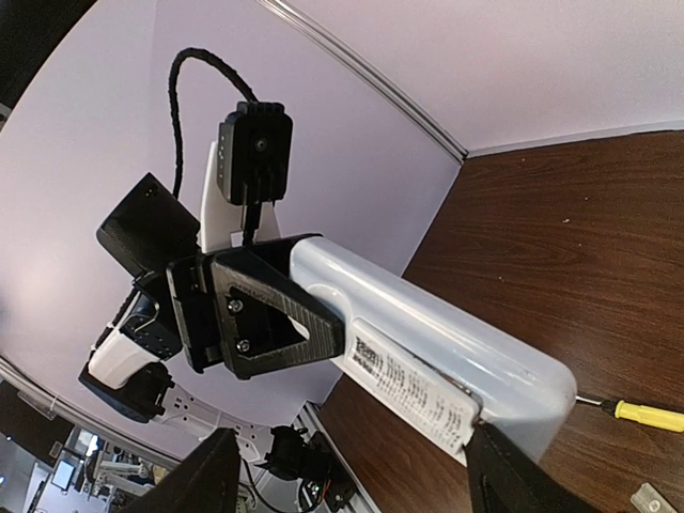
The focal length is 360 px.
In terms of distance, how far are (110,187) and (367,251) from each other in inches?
22.71

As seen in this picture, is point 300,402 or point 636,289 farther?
point 300,402

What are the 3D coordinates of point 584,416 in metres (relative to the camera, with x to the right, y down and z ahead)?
(0.263, 0.180, 0.315)

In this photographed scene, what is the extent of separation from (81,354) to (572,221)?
0.950 meters

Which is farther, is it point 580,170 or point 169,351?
point 580,170

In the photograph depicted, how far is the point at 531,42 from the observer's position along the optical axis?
456 mm

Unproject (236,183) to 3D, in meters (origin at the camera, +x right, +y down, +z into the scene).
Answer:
(-0.057, -0.037, 0.180)

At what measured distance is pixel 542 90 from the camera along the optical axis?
53.1 cm

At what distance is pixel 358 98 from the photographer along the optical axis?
0.793m

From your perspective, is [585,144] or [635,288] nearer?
[635,288]

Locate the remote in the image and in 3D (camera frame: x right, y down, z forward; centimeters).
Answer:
(449, 322), at (3.1, 2.1, 10.6)

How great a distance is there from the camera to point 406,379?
0.114 meters

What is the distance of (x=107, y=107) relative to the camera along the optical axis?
23.16 inches

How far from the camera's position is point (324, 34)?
0.730 m

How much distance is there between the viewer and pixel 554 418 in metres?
0.081

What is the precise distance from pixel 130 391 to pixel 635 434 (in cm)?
61.0

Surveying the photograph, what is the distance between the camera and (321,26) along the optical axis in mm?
723

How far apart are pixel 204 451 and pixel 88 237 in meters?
0.721
